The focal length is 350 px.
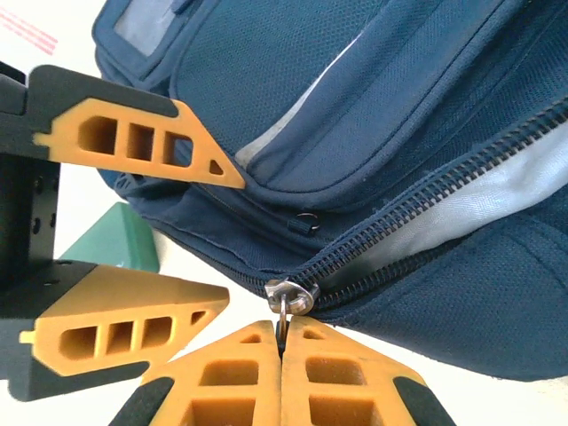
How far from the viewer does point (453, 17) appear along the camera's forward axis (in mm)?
114

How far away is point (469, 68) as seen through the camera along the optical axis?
0.103m

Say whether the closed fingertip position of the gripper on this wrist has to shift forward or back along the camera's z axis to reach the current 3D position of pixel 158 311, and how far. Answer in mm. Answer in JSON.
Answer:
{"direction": "forward", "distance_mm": 25}

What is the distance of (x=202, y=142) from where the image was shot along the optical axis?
118mm

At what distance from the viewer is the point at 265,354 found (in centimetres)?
7.2

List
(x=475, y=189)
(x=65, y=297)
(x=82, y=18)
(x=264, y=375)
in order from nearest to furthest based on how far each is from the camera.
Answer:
(x=264, y=375) < (x=475, y=189) < (x=65, y=297) < (x=82, y=18)

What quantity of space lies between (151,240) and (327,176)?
0.664 ft

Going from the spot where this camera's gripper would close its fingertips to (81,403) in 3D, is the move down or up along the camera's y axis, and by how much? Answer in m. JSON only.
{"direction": "down", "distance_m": 0.120}

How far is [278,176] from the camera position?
0.453 feet

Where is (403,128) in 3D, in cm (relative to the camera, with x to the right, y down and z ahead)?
(3.7, -2.5, 10.6)

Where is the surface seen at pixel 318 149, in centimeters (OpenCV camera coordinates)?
(1.4, -2.3, 13.2)

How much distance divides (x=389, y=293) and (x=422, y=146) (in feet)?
0.158

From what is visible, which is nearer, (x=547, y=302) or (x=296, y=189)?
(x=547, y=302)

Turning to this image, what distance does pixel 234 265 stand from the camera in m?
0.118

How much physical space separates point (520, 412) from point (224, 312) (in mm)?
159

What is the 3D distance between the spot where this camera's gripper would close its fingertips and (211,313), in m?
0.045

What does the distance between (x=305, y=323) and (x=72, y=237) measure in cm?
35.4

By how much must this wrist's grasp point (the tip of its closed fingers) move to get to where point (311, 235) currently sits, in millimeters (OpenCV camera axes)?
(10, -25, 33)

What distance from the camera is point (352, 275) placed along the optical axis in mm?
94

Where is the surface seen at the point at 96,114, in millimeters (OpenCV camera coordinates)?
(-54, -28, 100)

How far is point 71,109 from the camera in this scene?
0.097 m

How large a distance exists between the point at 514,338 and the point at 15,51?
735 mm

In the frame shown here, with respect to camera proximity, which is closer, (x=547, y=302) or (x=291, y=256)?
(x=547, y=302)

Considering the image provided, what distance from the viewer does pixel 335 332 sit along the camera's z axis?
0.083 meters

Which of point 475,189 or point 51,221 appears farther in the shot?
point 51,221

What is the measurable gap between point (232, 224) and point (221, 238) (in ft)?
0.037

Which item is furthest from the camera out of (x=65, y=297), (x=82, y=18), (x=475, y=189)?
(x=82, y=18)
